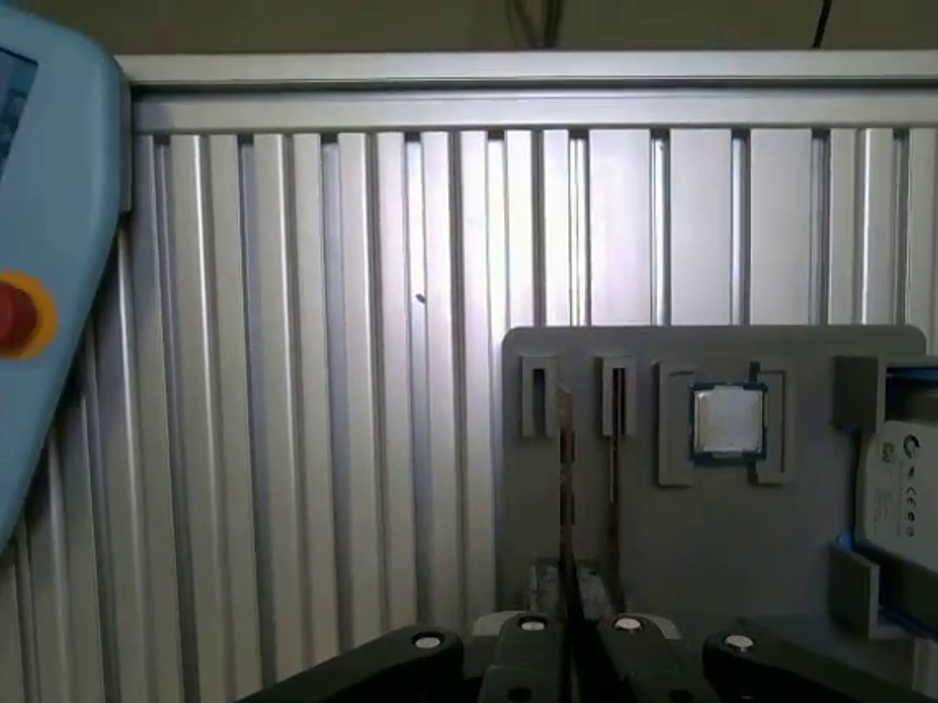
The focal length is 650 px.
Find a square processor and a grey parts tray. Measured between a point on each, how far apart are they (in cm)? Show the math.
Square processor: at (726, 427), depth ~ 30.1 cm
Grey parts tray: at (723, 541), depth ~ 31.6 cm
Gap in the image plane ~ 5.6 cm
Depth gap = 31.6 - 30.1 = 1.5 cm
Distance = sqrt(gap in the image plane**2 + depth gap**2) = sqrt(5.6**2 + 1.5**2) = 5.8 cm
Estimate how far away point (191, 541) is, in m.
0.320
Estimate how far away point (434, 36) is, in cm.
31.3
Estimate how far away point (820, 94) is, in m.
0.310
